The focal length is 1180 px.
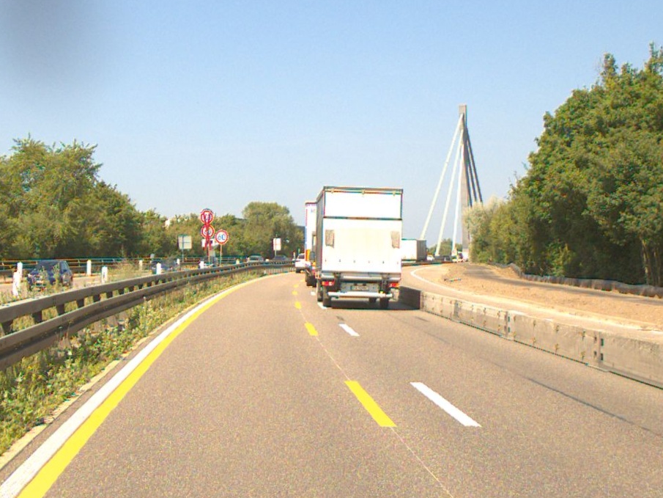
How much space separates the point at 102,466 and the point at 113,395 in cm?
411

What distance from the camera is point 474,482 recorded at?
819 cm

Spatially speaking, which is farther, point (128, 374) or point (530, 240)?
point (530, 240)

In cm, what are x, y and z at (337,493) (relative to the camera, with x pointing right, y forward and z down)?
(4, 762, 149)

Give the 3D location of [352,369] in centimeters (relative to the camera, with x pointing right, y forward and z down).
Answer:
(27, 1591, 153)

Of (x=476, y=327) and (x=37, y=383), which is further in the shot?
(x=476, y=327)

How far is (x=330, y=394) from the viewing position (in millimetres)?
13025

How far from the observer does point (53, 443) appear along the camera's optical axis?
30.4ft

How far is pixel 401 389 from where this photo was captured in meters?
13.6

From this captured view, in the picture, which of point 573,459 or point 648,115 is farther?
point 648,115

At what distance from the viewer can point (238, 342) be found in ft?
66.4

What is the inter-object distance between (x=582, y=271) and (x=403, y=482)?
50.9 meters

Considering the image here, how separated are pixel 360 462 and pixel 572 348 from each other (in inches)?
411

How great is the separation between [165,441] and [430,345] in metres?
11.6

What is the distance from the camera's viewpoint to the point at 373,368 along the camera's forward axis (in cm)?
1621

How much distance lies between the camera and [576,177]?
5347cm

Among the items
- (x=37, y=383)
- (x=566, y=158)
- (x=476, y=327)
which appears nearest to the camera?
(x=37, y=383)

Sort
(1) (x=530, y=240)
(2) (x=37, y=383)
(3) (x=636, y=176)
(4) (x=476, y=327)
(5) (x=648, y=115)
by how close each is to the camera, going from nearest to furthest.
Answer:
1. (2) (x=37, y=383)
2. (4) (x=476, y=327)
3. (3) (x=636, y=176)
4. (5) (x=648, y=115)
5. (1) (x=530, y=240)

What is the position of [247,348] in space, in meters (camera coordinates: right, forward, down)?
(-1.35, 18.94, 1.53)

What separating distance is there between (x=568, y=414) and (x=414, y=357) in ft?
21.1

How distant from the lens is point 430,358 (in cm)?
1796

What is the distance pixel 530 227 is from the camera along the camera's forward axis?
7106cm

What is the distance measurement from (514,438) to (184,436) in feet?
9.25
